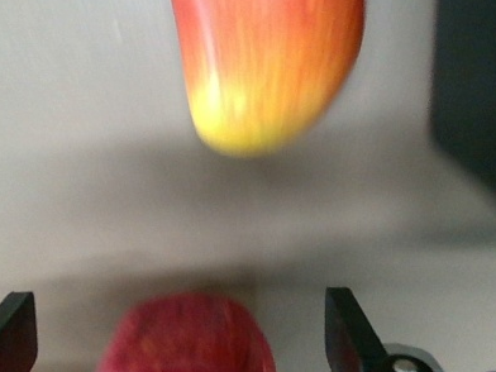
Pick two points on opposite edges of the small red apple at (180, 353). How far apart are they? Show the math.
True size ≈ 5.8 cm
Edge pixels: (105, 353), (271, 353)
Size in pixels = 271 - 105 = 166 px
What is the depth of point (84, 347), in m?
0.212
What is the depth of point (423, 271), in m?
0.199
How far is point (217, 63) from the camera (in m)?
0.146
